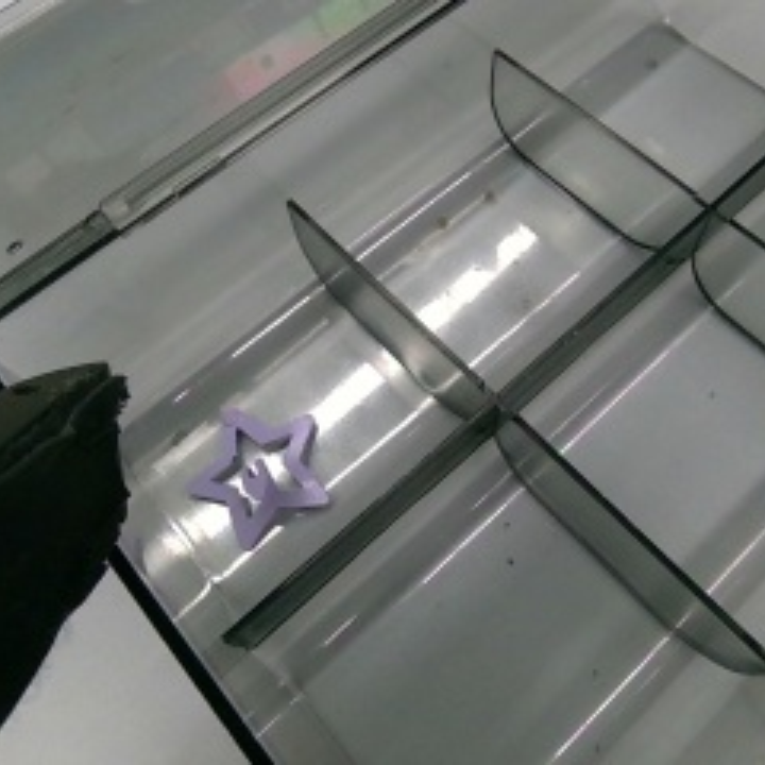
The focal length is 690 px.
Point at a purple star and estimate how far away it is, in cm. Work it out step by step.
Position in the image: (275, 502)
Edge pixels: (205, 500), (314, 433)
Size in the image = sqrt((314 - 205)**2 + (500 - 433)**2) = 128 px
True size ~ 2.6 cm
Distance = focal length * true size / size in the image = 690 * 2.6 / 128 = 14.0 cm
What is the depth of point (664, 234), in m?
0.153
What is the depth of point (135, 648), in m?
0.133
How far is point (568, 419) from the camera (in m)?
0.145
